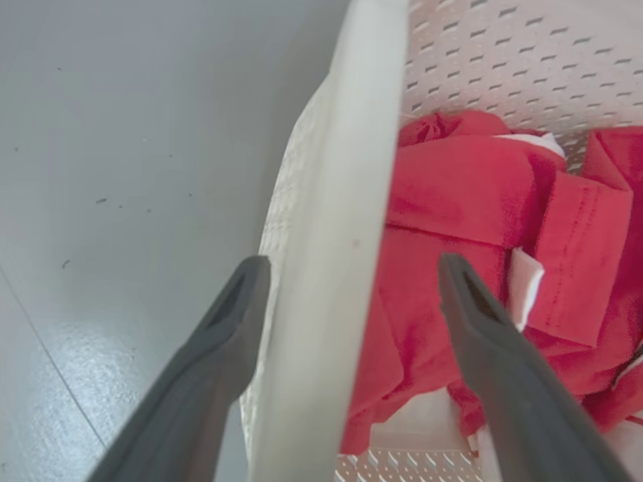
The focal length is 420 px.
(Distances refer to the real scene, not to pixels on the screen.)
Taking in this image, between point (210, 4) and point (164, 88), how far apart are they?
5.4 centimetres

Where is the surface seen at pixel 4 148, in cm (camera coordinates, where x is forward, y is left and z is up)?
(20.7, 14.8, 4.3)

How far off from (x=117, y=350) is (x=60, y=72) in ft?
0.45

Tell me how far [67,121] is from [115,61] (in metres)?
0.04

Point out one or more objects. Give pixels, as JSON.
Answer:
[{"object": "white side handle", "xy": [337, 166]}]

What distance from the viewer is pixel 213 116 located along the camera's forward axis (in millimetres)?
221

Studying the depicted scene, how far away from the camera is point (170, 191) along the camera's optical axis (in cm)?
21.7

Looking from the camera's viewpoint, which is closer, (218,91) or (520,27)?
(520,27)

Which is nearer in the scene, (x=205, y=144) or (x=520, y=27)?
(x=520, y=27)

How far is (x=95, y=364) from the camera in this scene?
0.672 ft

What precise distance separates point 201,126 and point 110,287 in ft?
0.29

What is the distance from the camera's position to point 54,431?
0.658 ft

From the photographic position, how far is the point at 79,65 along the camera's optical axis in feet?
0.71

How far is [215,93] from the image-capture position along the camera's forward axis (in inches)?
8.74

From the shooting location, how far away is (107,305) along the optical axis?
207mm

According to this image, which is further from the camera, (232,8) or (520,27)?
(232,8)

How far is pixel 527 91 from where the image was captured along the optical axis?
0.18m

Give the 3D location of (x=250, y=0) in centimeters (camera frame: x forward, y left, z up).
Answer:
(23.0, 3.8, 13.0)
